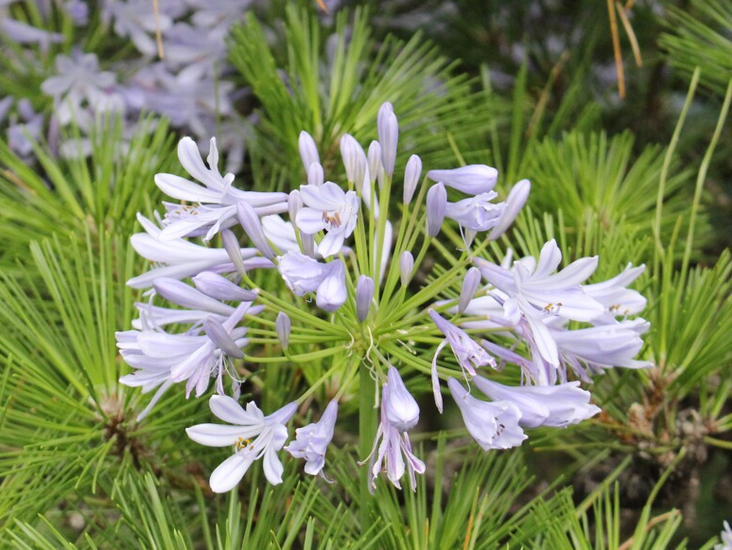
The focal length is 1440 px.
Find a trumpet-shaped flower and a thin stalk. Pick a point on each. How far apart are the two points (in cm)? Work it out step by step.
Trumpet-shaped flower: pixel (183, 257), depth ≈ 45.1 cm
Thin stalk: pixel (365, 436), depth ≈ 45.3 cm
Difference across the image ≈ 8.0 cm
Depth difference = 45.3 − 45.1 = 0.2 cm
Straight-line distance = √(difference across the image² + depth difference²) = √(8.0² + 0.2²) = 8.0 cm
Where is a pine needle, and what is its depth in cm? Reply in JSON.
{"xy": [613, 18], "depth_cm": 60.7}
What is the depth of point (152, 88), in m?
0.733
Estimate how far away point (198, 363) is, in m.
0.436
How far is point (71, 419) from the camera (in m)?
0.491
